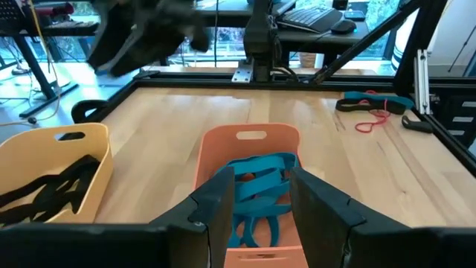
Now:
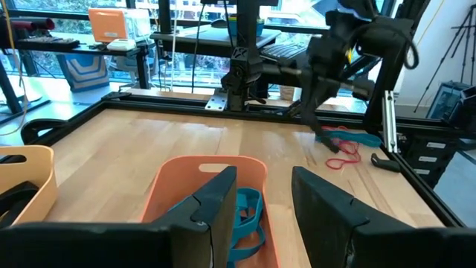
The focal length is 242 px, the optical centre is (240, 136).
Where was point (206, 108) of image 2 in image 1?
[233, 80]
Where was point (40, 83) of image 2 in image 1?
[66, 68]
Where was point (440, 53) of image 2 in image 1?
out of view
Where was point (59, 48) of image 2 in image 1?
[81, 32]
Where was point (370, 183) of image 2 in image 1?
[401, 144]
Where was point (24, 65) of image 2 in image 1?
[50, 52]
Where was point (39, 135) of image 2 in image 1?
[86, 115]
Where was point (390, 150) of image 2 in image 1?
[422, 112]
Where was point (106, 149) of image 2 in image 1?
[146, 124]
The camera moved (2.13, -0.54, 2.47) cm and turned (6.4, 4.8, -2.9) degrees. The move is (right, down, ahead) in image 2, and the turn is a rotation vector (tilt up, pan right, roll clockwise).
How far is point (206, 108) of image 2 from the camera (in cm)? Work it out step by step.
In image 1: (233, 80)
Lens distortion: small
Without the rotation = (233, 80) rotated by (-6.4, -4.8, 2.9) degrees = (215, 107)
Parallax in x = 215 - 206 = 9 px, too small to triangulate
Depth ≈ 64.4 cm
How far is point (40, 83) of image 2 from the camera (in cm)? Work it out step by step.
In image 1: (66, 68)
Lens distortion: small
Without the rotation = (66, 68) rotated by (-6.4, -4.8, 2.9) degrees = (42, 83)
Parallax in x = 42 - 40 = 2 px, too small to triangulate
Depth ≈ 316.1 cm
